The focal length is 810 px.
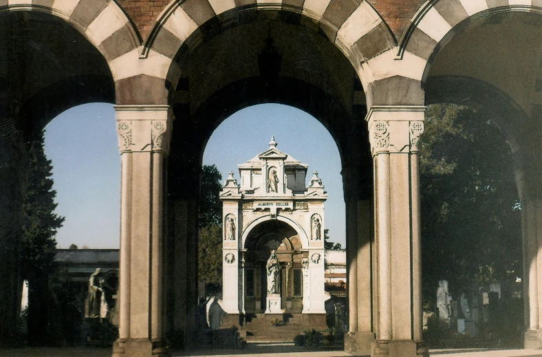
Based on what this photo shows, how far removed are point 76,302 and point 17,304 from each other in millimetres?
7669

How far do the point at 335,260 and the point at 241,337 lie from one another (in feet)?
114

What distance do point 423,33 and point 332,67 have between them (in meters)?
5.01

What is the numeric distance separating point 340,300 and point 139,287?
39.6 meters

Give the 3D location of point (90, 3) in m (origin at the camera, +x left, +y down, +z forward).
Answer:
(2.85, -2.76, 12.77)

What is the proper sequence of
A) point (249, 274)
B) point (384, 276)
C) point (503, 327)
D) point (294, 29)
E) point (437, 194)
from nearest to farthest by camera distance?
point (384, 276), point (294, 29), point (503, 327), point (437, 194), point (249, 274)

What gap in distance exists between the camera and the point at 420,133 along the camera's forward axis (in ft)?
41.7

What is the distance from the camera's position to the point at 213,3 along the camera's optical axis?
12797mm

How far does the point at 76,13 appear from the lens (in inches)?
501

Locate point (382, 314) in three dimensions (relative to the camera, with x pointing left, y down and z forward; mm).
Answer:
(-1713, 2090, 12477)

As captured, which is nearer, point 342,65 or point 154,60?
point 154,60

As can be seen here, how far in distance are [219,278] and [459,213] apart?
36269mm

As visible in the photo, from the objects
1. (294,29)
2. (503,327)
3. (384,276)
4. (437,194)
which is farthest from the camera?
(437,194)

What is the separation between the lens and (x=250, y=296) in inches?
2005

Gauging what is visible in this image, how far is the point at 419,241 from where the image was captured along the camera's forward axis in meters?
12.6

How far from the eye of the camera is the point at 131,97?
41.5 feet

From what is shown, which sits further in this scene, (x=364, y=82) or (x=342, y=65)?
(x=342, y=65)

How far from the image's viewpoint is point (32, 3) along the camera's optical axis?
12.7 metres

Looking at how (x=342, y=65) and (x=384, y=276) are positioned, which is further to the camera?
(x=342, y=65)

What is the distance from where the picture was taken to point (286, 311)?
164 ft

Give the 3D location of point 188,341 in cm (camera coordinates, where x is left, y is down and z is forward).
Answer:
(180, 354, 1756)

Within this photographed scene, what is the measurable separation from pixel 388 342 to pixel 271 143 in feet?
138

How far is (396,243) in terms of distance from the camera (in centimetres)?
1255
